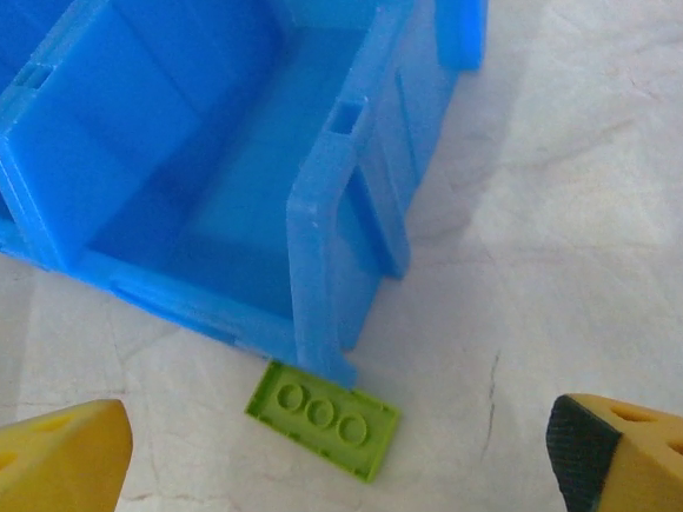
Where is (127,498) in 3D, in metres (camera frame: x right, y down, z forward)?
(-0.102, 0.116, 0.220)

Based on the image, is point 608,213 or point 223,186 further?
point 223,186

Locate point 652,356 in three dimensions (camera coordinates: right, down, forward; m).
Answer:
(0.126, 0.040, 0.188)

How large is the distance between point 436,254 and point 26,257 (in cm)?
20.5

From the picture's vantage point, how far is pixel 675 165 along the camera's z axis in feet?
0.716

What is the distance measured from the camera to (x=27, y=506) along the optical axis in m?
0.063

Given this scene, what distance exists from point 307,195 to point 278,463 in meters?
0.139

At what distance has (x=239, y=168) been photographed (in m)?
0.284

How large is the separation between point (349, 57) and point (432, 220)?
0.134 meters

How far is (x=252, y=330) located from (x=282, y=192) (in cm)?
11.2

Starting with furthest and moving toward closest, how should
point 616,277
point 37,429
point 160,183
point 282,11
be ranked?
point 282,11, point 160,183, point 616,277, point 37,429

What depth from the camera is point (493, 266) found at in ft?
0.723

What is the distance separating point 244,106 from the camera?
29.7 centimetres

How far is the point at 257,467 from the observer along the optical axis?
8.27 inches

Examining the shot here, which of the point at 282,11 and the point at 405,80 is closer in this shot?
the point at 405,80

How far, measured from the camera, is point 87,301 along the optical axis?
10.91 inches

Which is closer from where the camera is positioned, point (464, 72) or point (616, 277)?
point (616, 277)

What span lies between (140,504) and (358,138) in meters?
0.200

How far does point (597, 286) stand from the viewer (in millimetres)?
205

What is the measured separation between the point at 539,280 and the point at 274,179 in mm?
155

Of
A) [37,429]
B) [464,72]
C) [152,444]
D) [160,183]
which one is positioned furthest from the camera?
[464,72]

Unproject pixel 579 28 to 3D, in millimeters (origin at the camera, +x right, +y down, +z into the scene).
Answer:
(138, -131, 265)

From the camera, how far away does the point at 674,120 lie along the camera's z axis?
228 mm
